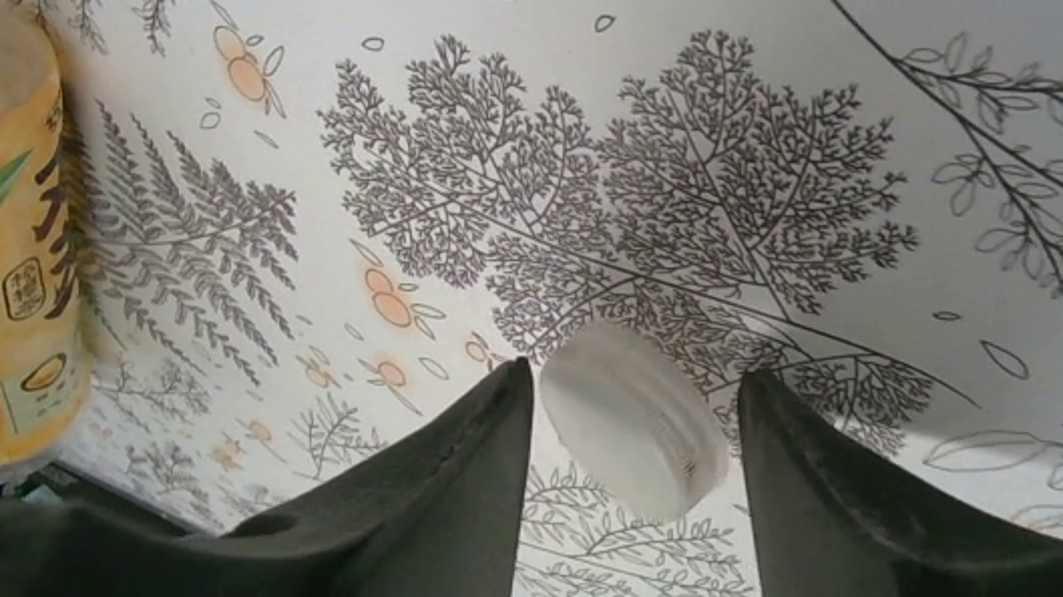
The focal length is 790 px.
Is the table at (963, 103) or the white cap the nearer one?
The table.
Can you tell whether the white cap is broader than 20 millimetres? Reply YES or NO.
YES.
Find the real distance, not the image one, between the white cap at (633, 425) and the table.
80 millimetres.
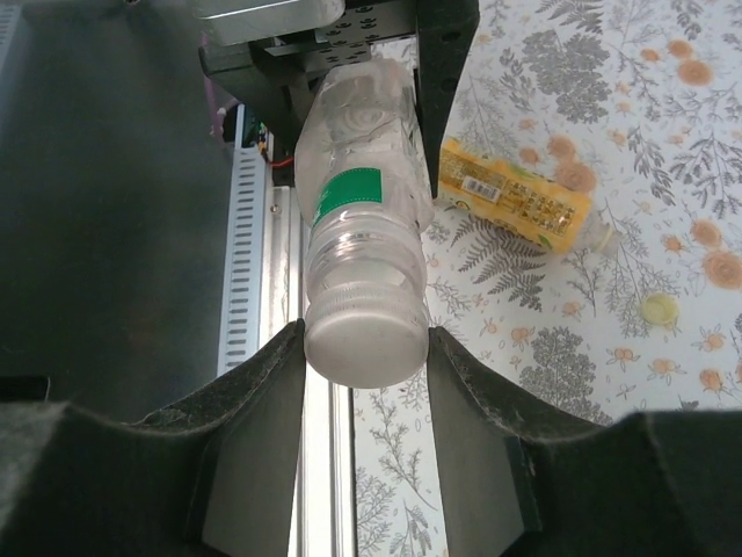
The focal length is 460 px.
Is the metal rail or the whitish cap at (362, 341) the nearer one?
The whitish cap.
Can you tell whether the loose pale yellow cap at (659, 308) is broader than 23 millimetres? Reply YES or NO.
YES.
Find the real distance, not the image one, between the orange-yellow bottle at (510, 192) and the whitish cap at (362, 341).
340 millimetres.
